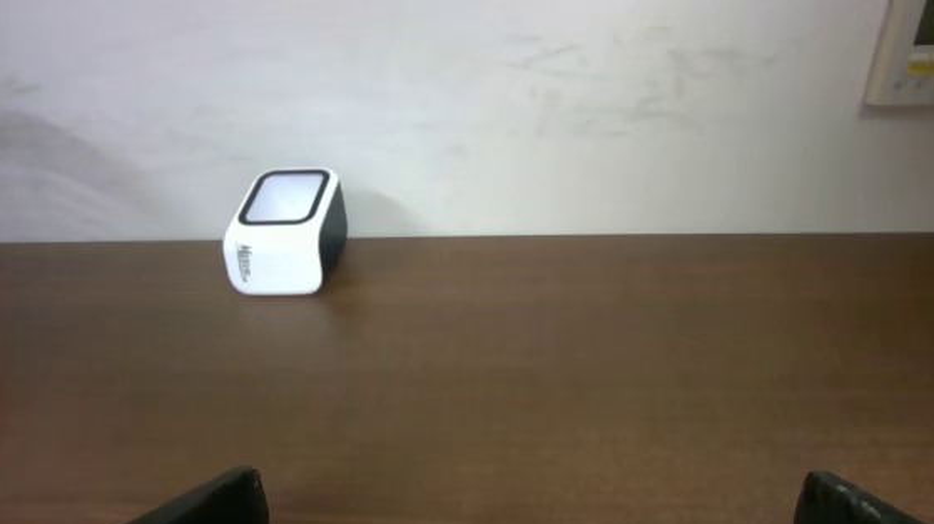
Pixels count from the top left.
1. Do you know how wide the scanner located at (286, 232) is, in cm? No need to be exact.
12
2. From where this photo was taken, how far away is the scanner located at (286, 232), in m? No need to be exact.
0.50
